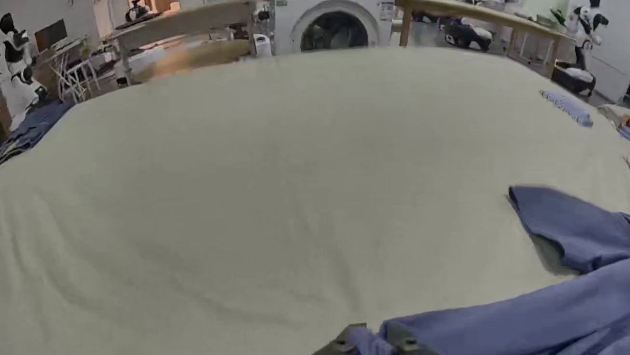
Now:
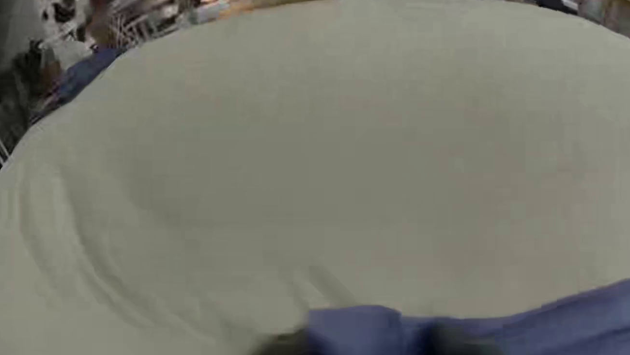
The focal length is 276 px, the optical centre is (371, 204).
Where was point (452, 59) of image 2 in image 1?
[285, 110]
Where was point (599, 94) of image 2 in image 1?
[404, 114]
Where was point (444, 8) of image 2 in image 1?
[312, 63]
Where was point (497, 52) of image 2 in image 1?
[325, 98]
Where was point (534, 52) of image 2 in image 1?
[362, 92]
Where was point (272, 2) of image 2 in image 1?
[198, 55]
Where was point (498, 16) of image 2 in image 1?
[356, 64]
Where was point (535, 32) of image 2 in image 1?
[381, 73]
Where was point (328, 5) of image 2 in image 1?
[225, 68]
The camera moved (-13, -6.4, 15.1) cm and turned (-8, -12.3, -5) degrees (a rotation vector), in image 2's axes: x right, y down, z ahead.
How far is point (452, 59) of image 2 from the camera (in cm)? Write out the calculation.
Match in image 1: (285, 110)
Lens distortion: too large to triangulate
Depth by eye ≈ 28.3 cm
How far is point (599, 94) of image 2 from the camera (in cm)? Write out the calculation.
Match in image 1: (404, 114)
Lens distortion: too large to triangulate
Depth by eye ≈ 25.9 cm
